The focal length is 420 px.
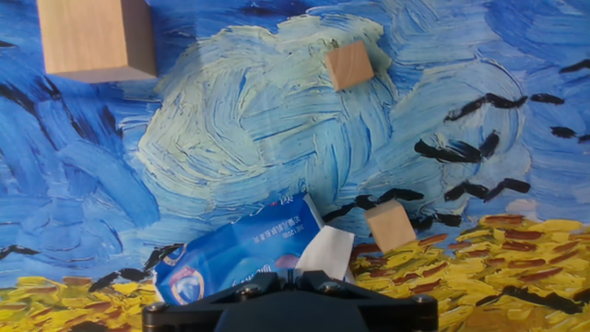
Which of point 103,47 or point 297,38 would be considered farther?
point 297,38

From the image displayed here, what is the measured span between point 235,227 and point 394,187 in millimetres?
139

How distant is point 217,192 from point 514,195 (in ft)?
0.839

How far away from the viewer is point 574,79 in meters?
0.353

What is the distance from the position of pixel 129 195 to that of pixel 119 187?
0.41 inches

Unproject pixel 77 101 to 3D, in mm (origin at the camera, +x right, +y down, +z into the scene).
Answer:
(-183, -50, 349)

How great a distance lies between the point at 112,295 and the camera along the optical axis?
36.4 centimetres

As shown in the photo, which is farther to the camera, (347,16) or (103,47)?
(347,16)

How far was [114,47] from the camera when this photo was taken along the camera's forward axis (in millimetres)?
293

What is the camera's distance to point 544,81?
0.353 meters

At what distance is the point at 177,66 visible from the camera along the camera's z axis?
0.348 meters

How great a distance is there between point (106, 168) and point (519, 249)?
0.361 meters

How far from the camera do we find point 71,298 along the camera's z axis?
363 millimetres

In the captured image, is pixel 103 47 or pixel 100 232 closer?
pixel 103 47

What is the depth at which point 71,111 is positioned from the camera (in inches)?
13.76

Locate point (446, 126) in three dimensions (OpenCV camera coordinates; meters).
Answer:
(0.126, -0.030, 0.355)

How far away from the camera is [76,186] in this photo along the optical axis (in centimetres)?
35.6

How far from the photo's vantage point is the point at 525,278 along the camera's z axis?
366mm

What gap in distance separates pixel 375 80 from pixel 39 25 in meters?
0.282

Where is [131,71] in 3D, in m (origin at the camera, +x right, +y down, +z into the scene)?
(-0.124, -0.068, 0.313)

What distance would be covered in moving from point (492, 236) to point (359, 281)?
0.398 feet
